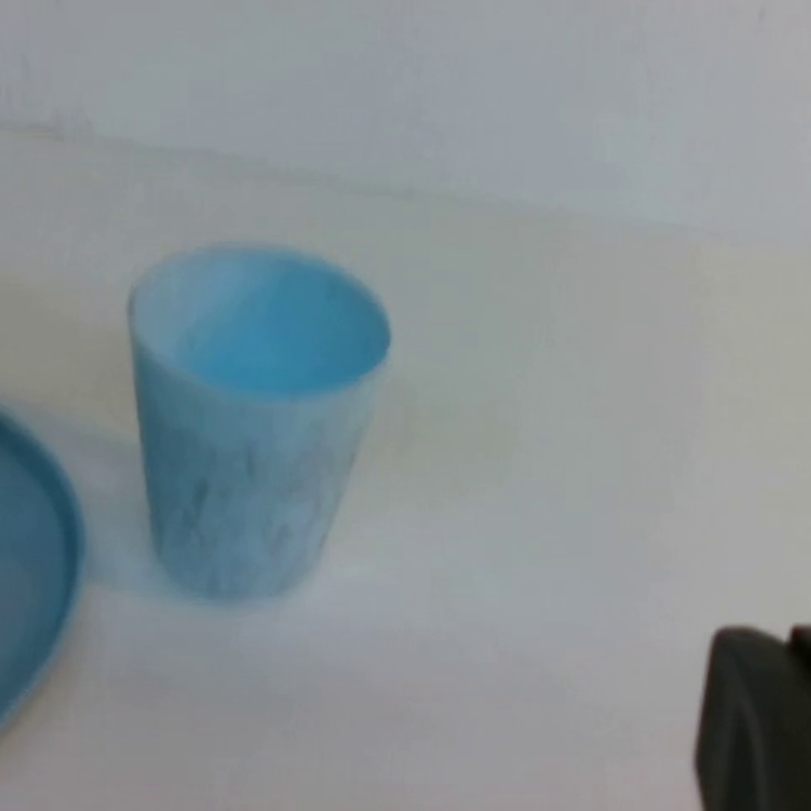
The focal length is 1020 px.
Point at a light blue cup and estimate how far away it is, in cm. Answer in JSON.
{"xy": [259, 414], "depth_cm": 27.3}
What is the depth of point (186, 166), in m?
0.568
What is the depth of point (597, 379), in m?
0.476
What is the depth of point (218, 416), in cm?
27.4
